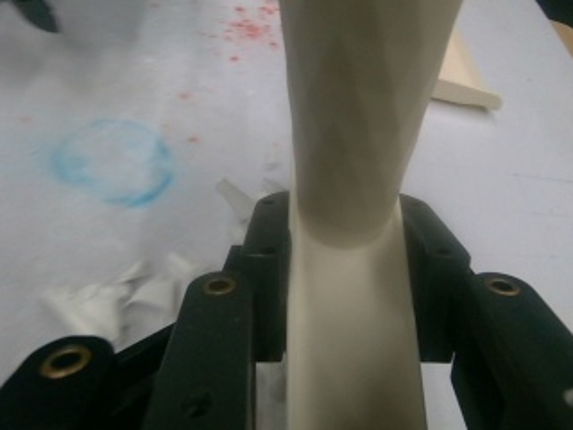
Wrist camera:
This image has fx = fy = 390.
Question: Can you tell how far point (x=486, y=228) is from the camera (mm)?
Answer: 217 mm

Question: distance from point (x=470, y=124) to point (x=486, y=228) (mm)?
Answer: 87 mm

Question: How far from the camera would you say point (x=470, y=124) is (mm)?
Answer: 265 mm

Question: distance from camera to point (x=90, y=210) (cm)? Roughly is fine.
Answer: 16 cm

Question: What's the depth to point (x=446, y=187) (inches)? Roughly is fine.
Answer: 9 in

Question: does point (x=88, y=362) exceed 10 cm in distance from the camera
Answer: No

